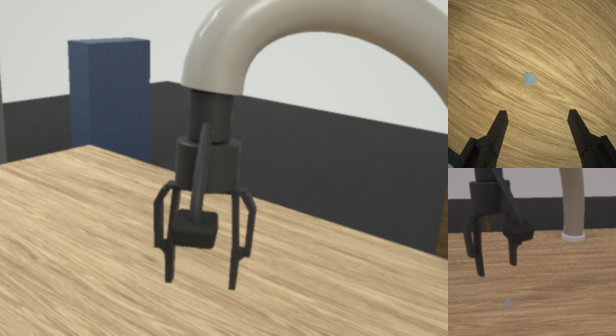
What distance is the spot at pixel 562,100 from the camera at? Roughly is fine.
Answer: about 197 mm
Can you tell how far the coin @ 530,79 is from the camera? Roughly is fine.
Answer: about 182 mm
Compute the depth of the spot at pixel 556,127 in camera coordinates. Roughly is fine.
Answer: about 220 mm
